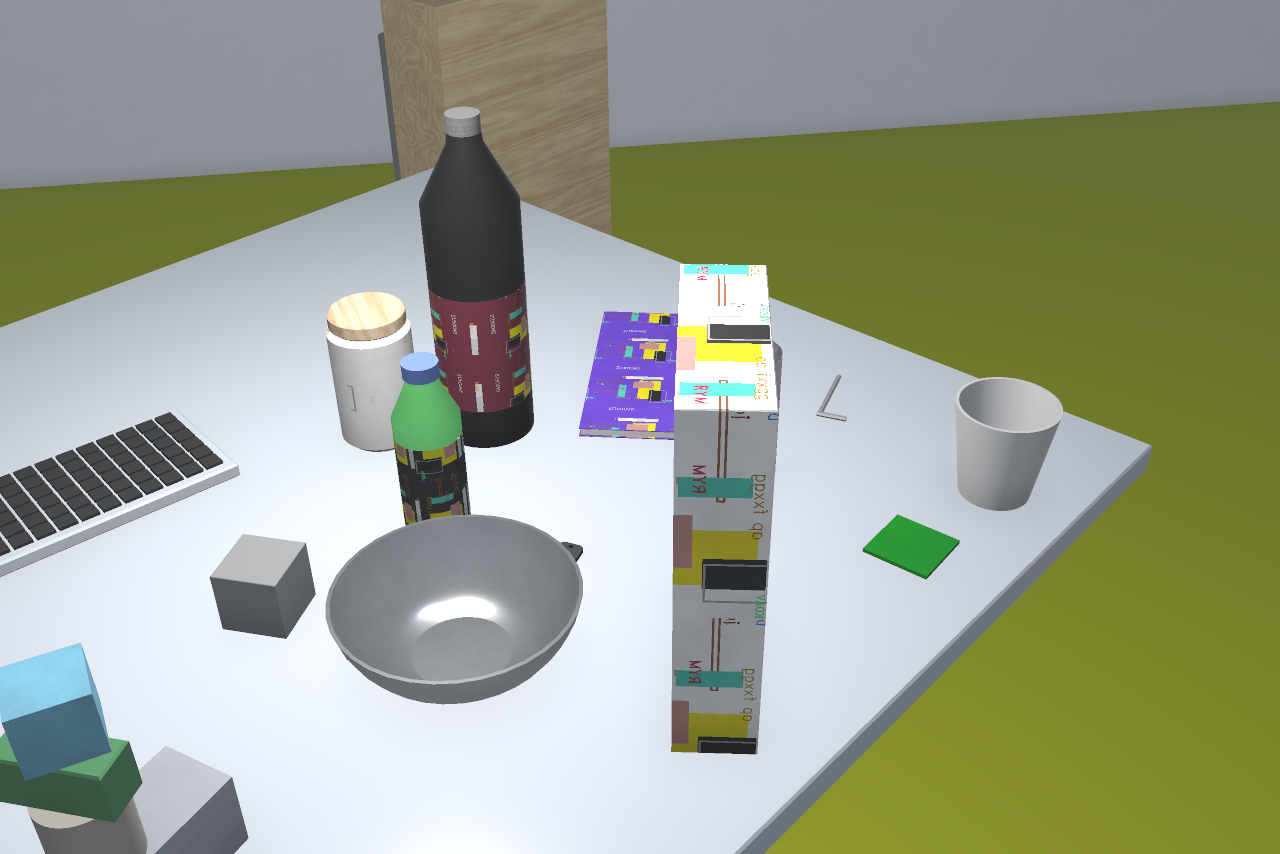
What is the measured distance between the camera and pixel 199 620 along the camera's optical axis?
100.2 cm

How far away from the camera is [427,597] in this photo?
1002mm

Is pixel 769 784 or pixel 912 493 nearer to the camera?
pixel 769 784

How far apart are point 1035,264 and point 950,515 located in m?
2.196

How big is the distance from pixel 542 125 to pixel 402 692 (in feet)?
7.103

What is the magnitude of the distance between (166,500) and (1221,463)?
2002 mm

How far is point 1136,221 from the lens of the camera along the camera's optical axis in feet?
10.954

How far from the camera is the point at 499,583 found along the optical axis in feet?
3.308

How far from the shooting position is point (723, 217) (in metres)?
3.380

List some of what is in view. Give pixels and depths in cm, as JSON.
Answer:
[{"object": "cup", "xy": [1000, 454], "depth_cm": 107.0}, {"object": "tile", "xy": [911, 546], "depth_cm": 106.7}]

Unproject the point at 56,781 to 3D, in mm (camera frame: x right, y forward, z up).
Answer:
(-314, 684, -191)

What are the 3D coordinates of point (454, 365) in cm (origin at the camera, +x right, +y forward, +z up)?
(-16.9, 115.7, 5.6)

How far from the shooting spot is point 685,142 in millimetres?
3840

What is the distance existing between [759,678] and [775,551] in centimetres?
23.8

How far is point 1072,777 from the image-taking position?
5.851 ft

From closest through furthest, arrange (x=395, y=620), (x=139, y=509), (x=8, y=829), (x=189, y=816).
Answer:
1. (x=189, y=816)
2. (x=8, y=829)
3. (x=395, y=620)
4. (x=139, y=509)

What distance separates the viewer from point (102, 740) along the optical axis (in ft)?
2.242

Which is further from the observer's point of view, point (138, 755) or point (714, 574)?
point (138, 755)
